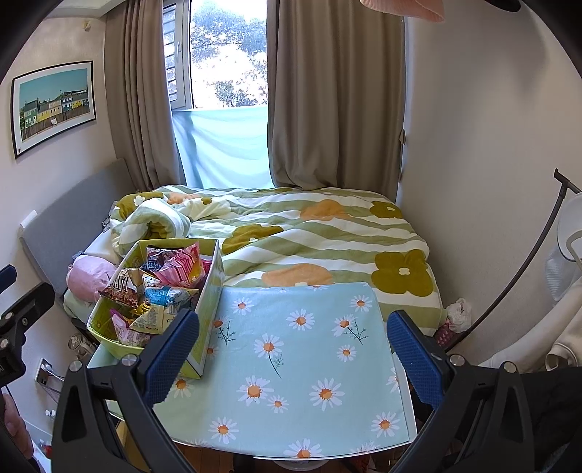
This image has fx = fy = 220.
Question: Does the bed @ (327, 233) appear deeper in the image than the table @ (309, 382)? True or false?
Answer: True.

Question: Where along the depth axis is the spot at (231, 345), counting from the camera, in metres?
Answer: ~0.404 metres.

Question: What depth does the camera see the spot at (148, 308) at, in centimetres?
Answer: ~32.3 centimetres.

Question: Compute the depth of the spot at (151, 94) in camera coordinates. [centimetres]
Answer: ~102.9 centimetres.

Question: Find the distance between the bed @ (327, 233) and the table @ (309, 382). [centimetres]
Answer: ~70.0 centimetres.

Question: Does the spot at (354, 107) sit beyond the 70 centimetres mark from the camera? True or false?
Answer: True.

